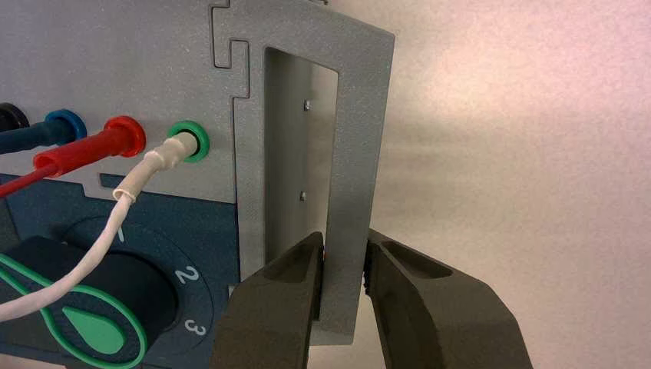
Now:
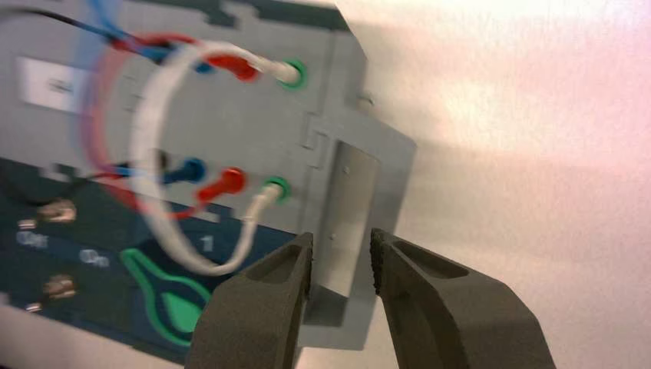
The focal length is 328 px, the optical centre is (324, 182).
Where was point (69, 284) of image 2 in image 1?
out of view
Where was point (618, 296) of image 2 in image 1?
[601, 193]
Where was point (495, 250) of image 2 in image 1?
[446, 158]
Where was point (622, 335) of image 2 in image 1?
[607, 239]
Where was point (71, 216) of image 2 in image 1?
out of view
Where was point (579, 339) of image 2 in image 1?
[556, 252]
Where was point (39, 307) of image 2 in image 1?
out of view
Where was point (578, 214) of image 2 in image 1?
[546, 93]
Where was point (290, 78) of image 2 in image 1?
out of view
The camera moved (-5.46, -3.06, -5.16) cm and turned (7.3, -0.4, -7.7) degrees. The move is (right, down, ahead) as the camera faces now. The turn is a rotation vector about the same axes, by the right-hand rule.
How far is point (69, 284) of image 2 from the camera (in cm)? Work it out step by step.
Same point in image 1: out of view, so can't triangulate
Depth ≈ 21.4 cm
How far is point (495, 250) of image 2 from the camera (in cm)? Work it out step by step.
Same point in image 1: (446, 158)
Lens distortion: small
Without the rotation = (446, 158) rotated by (-7.3, 0.4, 7.7) degrees = (448, 217)
Disparity in x = 448 − 495 = -47 px
Pixels from centre = 448 − 324 = 124 px
Depth = (focal length × move right − pixels from centre × move ahead) / disparity = (328 × (-5.46) − 124 × (-5.16)) / (-47) = (-1790.88 − (-639.84)) / (-47) = -1151.04 / (-47) = 24.5 cm
